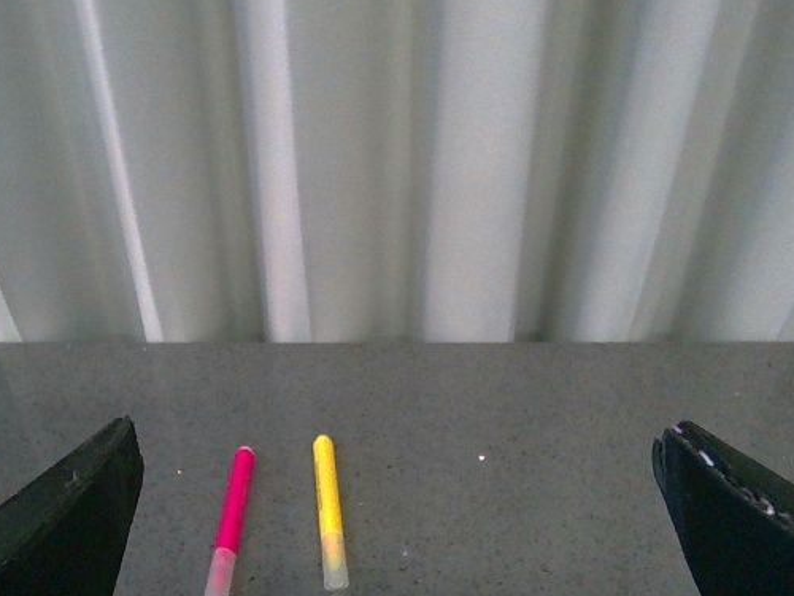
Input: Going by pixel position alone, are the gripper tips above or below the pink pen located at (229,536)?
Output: above
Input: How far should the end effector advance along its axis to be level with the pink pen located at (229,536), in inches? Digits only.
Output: 8.3
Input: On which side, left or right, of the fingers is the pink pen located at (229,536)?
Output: left
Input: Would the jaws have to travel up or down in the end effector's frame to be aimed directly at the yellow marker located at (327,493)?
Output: down
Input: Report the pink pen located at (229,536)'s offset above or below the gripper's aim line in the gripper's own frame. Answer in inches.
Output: 11.1 down
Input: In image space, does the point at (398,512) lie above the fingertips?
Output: no
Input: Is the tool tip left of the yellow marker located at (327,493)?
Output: no
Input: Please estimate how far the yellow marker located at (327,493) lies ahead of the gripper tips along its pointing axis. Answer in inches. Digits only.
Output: 9.8
